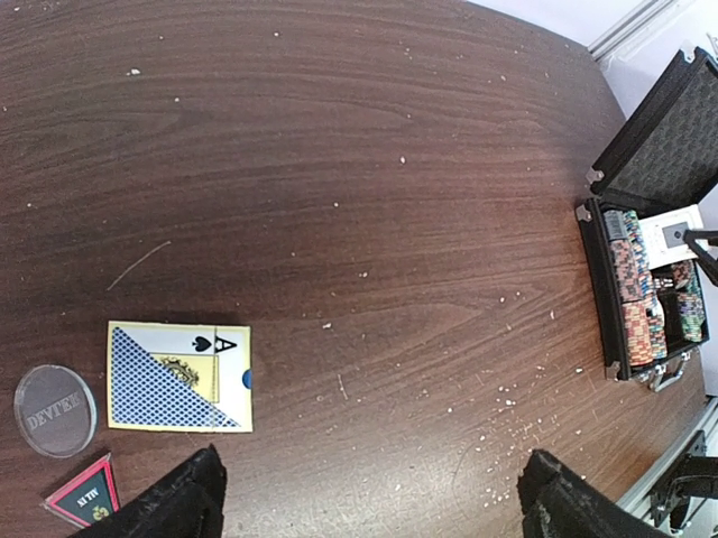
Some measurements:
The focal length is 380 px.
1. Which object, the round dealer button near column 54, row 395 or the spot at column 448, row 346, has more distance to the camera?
It's the spot at column 448, row 346.
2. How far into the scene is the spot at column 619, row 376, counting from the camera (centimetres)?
Close to 33.6 centimetres.
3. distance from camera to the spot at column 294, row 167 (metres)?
It's about 0.280 metres away.
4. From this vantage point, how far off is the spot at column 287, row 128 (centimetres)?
It's roughly 28.7 centimetres from the lens.
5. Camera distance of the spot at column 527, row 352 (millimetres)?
About 320 millimetres.
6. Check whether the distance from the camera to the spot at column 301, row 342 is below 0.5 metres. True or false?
True.
